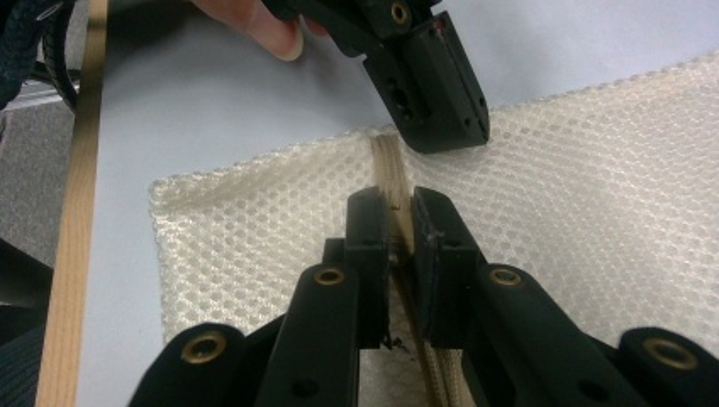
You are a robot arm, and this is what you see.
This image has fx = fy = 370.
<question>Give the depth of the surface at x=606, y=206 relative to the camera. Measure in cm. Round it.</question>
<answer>It's 12 cm away.</answer>
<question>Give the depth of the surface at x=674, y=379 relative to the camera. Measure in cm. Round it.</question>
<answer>It's 5 cm away.</answer>
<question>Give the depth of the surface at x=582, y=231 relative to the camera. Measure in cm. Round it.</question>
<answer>It's 11 cm away.</answer>
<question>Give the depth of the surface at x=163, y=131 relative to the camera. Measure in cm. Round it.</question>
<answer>It's 14 cm away.</answer>
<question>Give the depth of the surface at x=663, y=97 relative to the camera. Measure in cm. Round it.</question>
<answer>It's 13 cm away.</answer>
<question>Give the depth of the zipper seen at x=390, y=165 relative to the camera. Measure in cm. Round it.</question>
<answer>It's 11 cm away.</answer>
